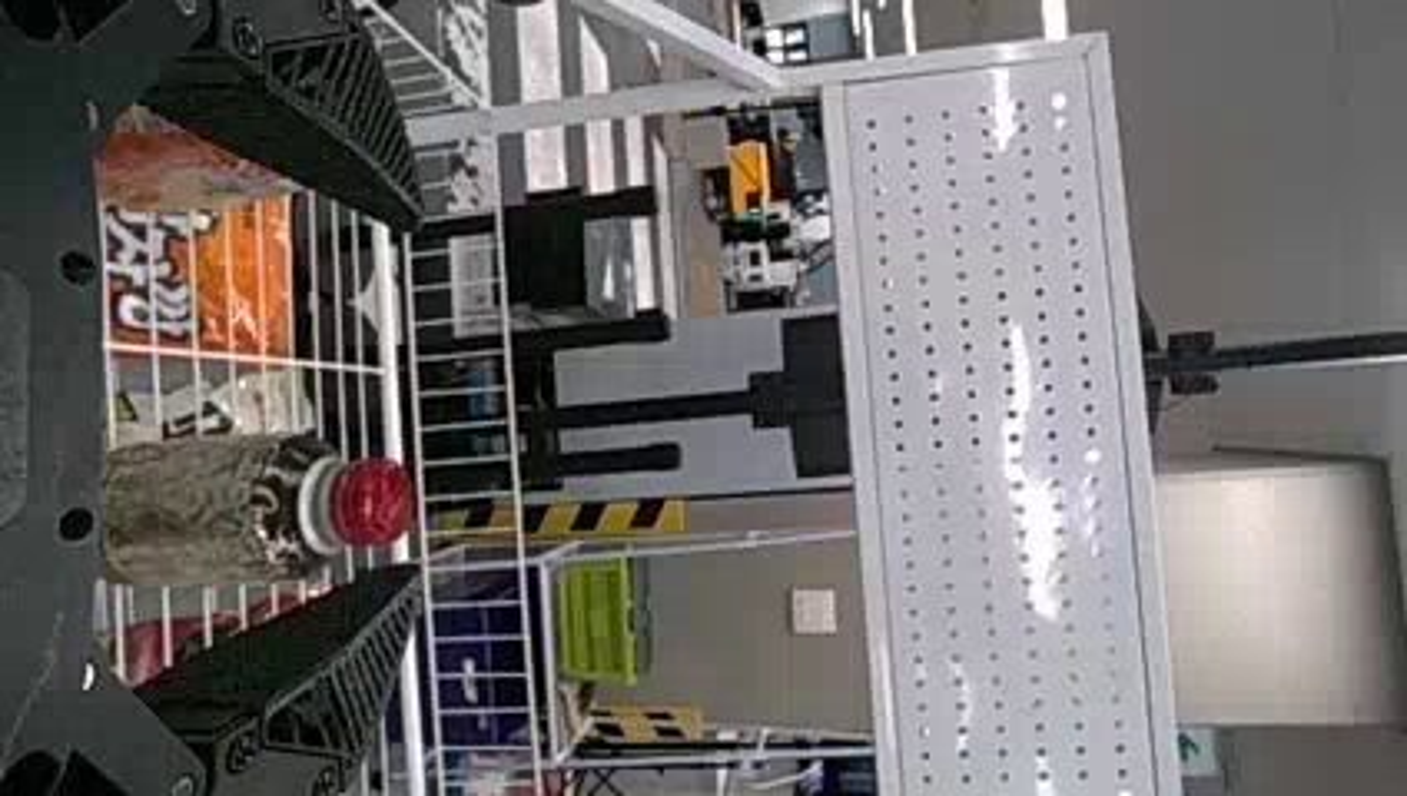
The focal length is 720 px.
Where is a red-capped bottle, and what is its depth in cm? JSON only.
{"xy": [237, 509], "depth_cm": 28.8}
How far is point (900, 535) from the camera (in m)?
0.486
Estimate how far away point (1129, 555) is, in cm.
46.9
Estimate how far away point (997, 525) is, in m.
0.479
